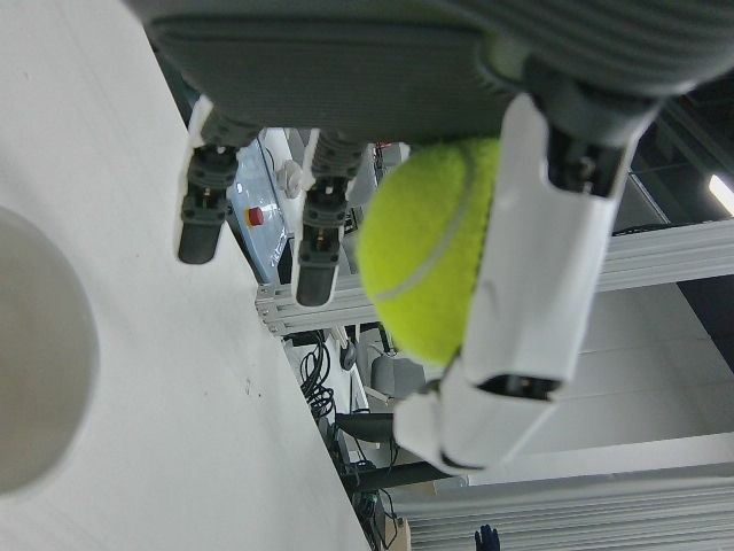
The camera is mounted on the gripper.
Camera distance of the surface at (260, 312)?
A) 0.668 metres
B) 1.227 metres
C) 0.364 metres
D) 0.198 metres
A
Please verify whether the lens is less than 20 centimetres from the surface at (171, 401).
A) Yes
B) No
B
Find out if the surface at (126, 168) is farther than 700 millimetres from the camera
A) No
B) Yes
A
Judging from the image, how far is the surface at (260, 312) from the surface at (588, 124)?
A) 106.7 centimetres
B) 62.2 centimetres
B
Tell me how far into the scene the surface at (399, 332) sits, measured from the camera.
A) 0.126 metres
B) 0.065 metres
A
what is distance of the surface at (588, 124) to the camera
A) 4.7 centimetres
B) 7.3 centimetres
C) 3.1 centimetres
B
